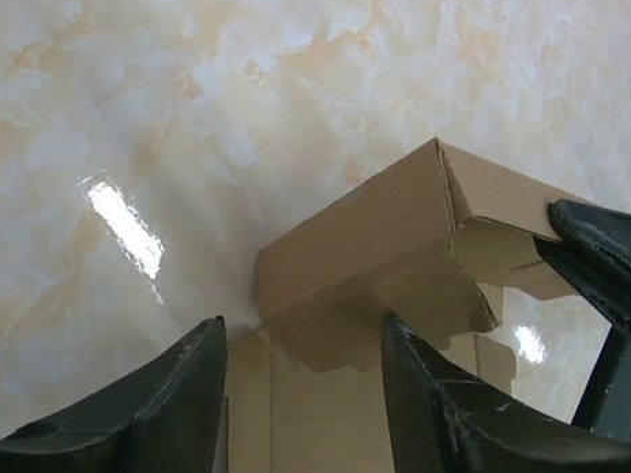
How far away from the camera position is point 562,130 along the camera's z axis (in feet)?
1.154

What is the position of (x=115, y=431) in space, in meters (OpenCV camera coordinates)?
(-0.027, 0.026, 0.070)

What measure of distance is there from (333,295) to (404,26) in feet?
0.533

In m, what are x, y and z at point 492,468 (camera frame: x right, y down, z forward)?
(0.021, 0.027, 0.061)

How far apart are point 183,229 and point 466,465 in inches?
4.87

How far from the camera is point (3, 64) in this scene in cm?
14.4

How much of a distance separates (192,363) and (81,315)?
5.9cm

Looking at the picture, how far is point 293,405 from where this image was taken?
0.621 feet

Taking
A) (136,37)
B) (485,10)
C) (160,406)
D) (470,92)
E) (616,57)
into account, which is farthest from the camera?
(616,57)

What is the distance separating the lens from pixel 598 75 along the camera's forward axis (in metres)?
0.398

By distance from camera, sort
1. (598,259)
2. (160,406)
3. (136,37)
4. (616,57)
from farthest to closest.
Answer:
(616,57), (136,37), (598,259), (160,406)

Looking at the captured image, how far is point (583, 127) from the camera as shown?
372 millimetres

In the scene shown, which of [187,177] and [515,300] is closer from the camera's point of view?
[187,177]

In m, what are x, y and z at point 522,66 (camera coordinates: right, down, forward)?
(0.124, -0.102, 0.328)

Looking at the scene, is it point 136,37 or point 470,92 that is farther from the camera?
point 470,92

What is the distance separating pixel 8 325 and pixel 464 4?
0.270m

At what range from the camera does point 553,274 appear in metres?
0.174

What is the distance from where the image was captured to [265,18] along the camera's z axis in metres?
0.205

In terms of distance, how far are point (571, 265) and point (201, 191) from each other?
11.5cm

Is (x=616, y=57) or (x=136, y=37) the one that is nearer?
(x=136, y=37)

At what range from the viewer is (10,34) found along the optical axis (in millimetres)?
146

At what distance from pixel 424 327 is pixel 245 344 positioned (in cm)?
6.1

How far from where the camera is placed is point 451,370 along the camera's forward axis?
0.340 feet
